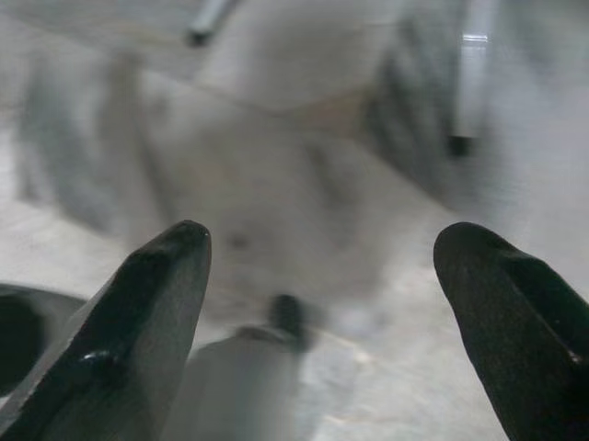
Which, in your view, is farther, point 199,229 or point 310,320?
point 310,320

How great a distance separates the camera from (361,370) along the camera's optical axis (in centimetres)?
59.5

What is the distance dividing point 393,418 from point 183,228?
2.010 ft

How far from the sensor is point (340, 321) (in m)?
0.603

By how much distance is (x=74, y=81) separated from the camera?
0.807 metres

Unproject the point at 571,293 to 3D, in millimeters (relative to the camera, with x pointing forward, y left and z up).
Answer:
(65, -49, -13)

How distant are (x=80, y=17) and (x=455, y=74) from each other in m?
0.789

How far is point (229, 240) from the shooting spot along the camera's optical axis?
687 millimetres

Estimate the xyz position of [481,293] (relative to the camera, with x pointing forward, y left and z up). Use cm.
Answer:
(7.8, -3.9, -1.6)

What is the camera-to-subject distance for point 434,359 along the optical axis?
1.922 feet

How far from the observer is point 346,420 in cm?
59.2

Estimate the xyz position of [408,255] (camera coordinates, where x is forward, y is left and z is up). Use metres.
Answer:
(0.602, -0.184, -0.063)

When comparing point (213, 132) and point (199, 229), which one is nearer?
point (199, 229)

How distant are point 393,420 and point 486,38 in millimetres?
634

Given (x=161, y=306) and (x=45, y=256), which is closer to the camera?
(x=161, y=306)

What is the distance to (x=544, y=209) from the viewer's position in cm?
59.0

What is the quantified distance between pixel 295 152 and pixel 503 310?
2.217ft

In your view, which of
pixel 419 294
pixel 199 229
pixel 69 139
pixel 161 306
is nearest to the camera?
pixel 161 306

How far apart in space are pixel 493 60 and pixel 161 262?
70.0cm

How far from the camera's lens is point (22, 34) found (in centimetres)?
82.8

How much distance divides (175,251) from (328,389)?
1.941 ft

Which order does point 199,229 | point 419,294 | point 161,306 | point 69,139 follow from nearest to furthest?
point 161,306 → point 199,229 → point 419,294 → point 69,139

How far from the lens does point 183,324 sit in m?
0.078
